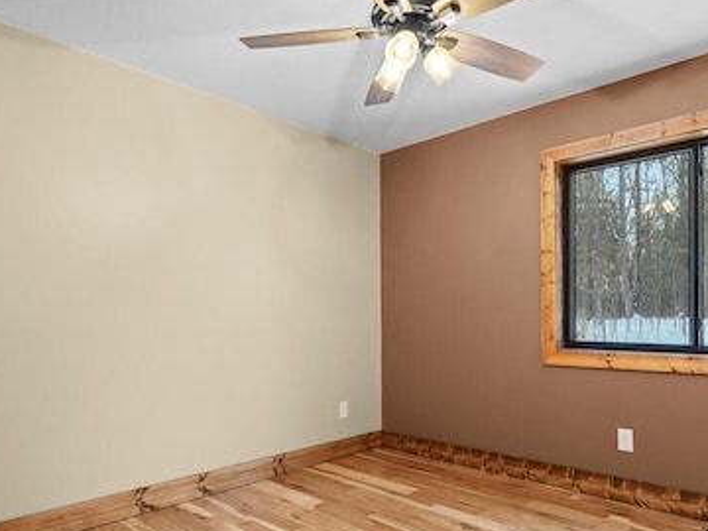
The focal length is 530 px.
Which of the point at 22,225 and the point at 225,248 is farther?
the point at 225,248

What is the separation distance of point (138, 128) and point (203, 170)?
393mm

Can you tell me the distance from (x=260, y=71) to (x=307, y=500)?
231 centimetres

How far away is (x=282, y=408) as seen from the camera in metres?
3.42

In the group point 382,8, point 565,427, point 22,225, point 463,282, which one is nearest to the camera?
point 382,8

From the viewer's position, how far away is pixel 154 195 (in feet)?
9.67

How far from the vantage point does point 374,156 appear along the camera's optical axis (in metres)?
4.25

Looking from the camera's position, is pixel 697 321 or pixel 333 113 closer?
pixel 697 321

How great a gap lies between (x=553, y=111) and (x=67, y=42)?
2.60 m

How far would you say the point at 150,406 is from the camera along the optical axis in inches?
111

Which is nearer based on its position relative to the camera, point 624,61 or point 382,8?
point 382,8

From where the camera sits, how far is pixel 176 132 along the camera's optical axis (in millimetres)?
3069

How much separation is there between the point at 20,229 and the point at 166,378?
3.25ft

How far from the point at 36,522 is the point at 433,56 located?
2.60 metres

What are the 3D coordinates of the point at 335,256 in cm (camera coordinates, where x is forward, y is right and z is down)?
(387, -12, -4)

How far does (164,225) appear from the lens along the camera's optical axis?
2.97 metres

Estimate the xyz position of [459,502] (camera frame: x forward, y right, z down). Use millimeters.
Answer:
(2774, 582, 1306)

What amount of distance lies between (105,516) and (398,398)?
6.90ft

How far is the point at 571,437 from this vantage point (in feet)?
9.71

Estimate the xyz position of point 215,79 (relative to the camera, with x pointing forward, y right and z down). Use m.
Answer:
(3.04, -0.74, -0.98)

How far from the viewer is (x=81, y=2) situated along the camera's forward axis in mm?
2376

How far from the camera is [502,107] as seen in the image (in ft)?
11.0

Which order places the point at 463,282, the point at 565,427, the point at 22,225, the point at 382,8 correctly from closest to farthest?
the point at 382,8, the point at 22,225, the point at 565,427, the point at 463,282
